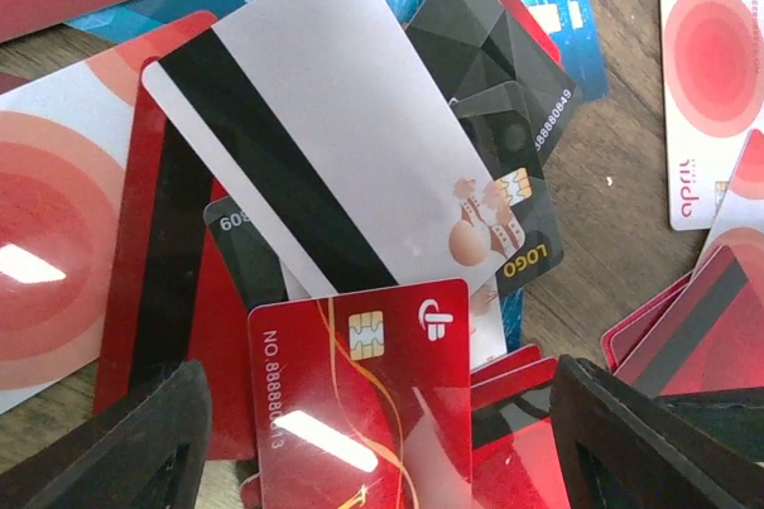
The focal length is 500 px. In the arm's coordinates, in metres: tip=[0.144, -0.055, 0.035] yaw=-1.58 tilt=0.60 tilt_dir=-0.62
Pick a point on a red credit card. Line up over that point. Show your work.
Red credit card: at (363, 377)
Where the gripper would land: (348, 364)
Offset right in the picture: about 0.004 m
Offset up in the picture: about -0.004 m
Picture right, in the arm's axes = (cos(yaw), sin(yaw)) = (cos(-1.58), sin(-1.58)) = (-0.009, -1.000)
Picture up, in the arm's axes = (-sin(yaw), cos(yaw)) = (1.000, -0.009)
Move = offset right * picture right + offset up * picture up = 0.004 * (-0.009, -1.000) + (-0.004) * (1.000, -0.009) = (-0.004, -0.004) m
Goal = tip + move = (0.144, -0.055) + (-0.004, -0.004) = (0.140, -0.059) m
Length of the move = sqrt((-0.004)^2 + (-0.004)^2) = 0.006 m
Lined up before moving (within 0.02 m)? 0.006 < 0.02, so yes
